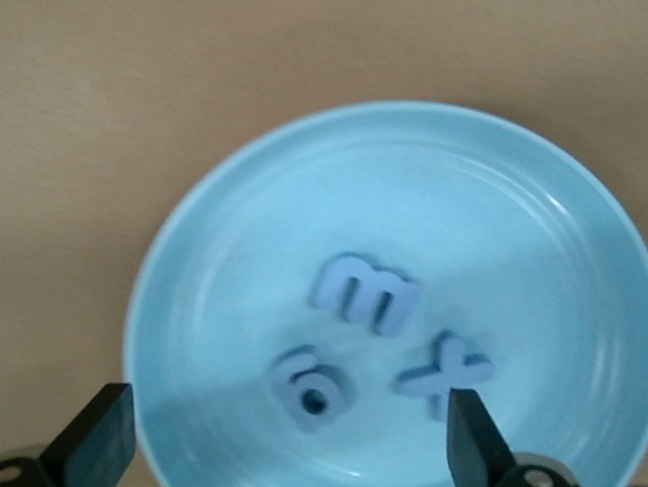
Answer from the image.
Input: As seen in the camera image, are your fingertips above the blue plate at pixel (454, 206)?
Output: No.
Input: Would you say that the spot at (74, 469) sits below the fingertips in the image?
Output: Yes.
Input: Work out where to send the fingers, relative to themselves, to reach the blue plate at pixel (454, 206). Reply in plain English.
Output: 0.058 m right, 0.061 m up and 0.041 m forward from the fingertips.
